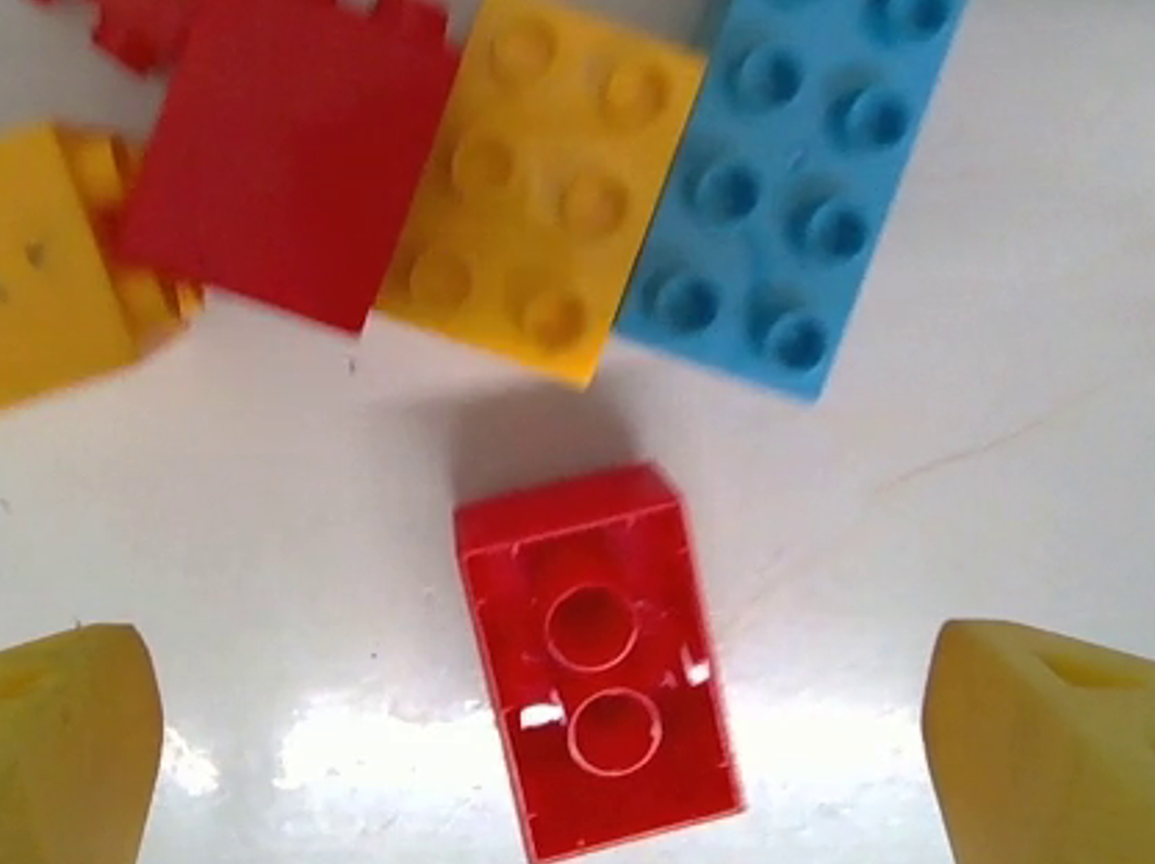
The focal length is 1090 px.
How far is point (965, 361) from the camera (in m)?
0.17
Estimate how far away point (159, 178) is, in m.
0.13
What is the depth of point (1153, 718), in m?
0.07
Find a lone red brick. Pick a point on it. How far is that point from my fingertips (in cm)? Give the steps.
Where the fingertips would meet: pixel (540, 680), depth ~ 9.4 cm
Lone red brick: pixel (599, 660), depth ~ 14.8 cm
Ahead = object depth - fingertip depth = 14.8 - 9.4 = 5.4 cm
Right of the fingertips ~ 0.9 cm
Down from the fingertips ~ 1.8 cm
Straight-line distance = sqrt(ahead**2 + right**2 + down**2) = sqrt(5.4**2 + 0.9**2 + 1.8**2) = 5.8 cm
